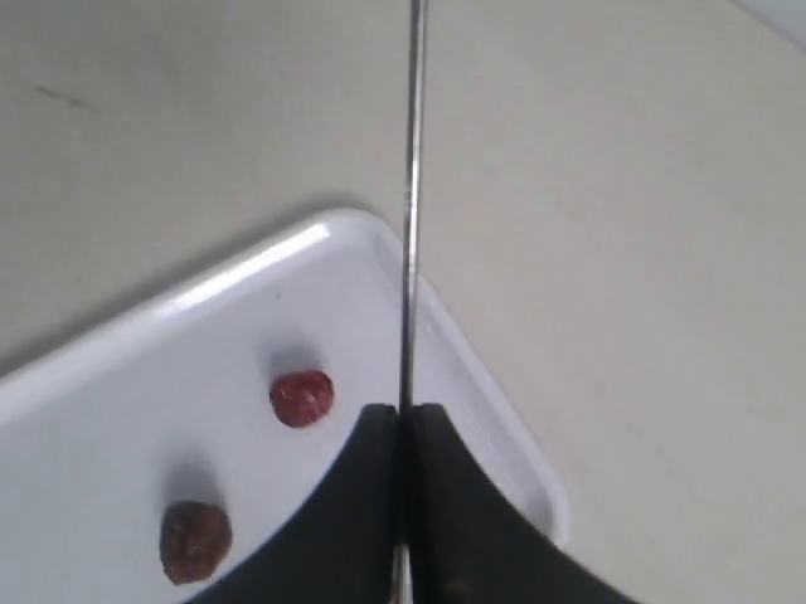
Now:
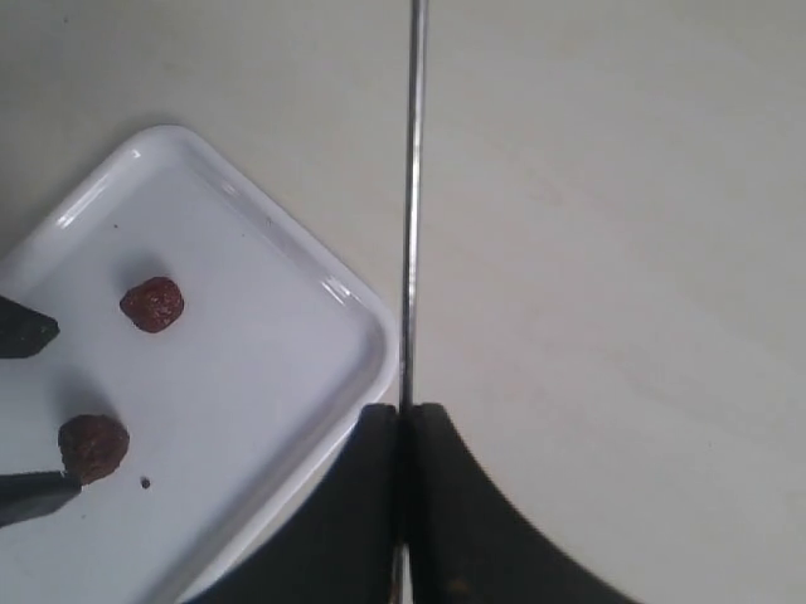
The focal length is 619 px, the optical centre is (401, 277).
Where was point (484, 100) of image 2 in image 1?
[713, 282]
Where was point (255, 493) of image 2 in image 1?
out of view
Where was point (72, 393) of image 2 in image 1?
[187, 468]
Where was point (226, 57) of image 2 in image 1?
[434, 153]
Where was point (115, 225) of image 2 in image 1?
[278, 296]
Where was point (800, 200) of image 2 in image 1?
out of view
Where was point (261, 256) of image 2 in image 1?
[428, 379]
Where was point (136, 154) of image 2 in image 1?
[321, 230]
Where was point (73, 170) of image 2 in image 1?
[248, 223]
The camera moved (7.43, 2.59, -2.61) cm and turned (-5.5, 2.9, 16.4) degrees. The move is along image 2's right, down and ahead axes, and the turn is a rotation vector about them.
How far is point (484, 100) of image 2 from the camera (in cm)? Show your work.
Match in image 1: (713, 282)
Lens distortion: small
Without the rotation = (713, 282) rotated by (5.5, -2.9, -16.4) degrees = (659, 141)
Disparity in x = 659 - 484 = 175 px
Pixels from centre = 659 - 401 = 258 px
Depth = (focal length × move right - pixels from centre × move ahead) / disparity = (619 × 7.43 - 258 × (-2.61)) / 175 = (4599.17 - (-673.38)) / 175 = 5272.55 / 175 = 30.1 cm
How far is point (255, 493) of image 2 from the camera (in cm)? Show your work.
Match in image 1: out of view, so can't triangulate
Estimated depth ≈ 26.6 cm
